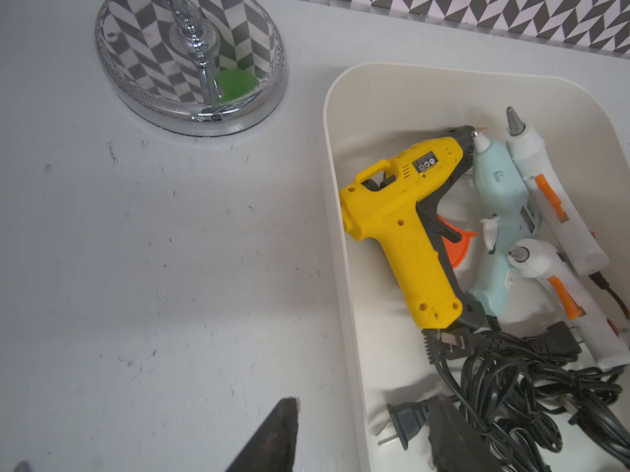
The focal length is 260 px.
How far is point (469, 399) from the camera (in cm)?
19.0
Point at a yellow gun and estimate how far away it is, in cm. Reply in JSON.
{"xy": [400, 212], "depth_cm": 19.6}
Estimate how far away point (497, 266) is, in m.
0.224
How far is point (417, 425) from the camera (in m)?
0.196
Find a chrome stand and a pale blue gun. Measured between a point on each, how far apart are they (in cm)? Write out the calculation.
Chrome stand: pixel (191, 72), depth ≈ 22.6 cm
Pale blue gun: pixel (498, 191), depth ≈ 22.4 cm
Offset in the image plane ≈ 27.9 cm
Depth offset = 22.6 - 22.4 = 0.2 cm
Total distance = √(offset in the image plane² + depth offset²) = √(27.9² + 0.2²) = 27.9 cm
